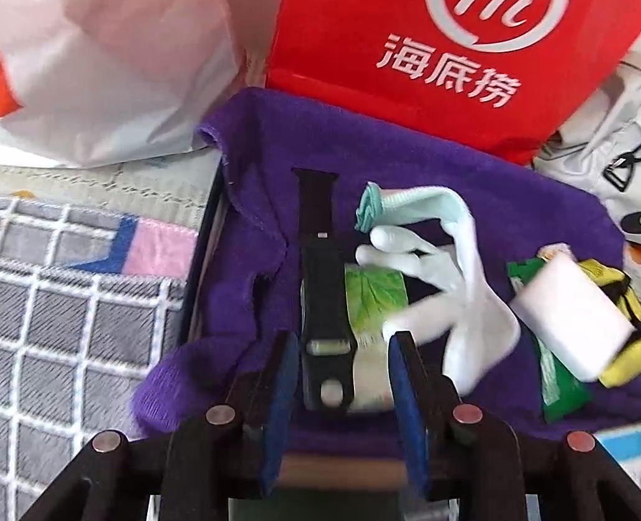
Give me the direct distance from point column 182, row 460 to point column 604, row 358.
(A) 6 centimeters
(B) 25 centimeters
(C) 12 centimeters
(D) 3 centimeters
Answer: (B) 25 centimeters
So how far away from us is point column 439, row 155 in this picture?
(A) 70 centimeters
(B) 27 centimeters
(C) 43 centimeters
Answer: (B) 27 centimeters
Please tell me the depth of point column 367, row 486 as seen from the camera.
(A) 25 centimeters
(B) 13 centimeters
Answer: (B) 13 centimeters
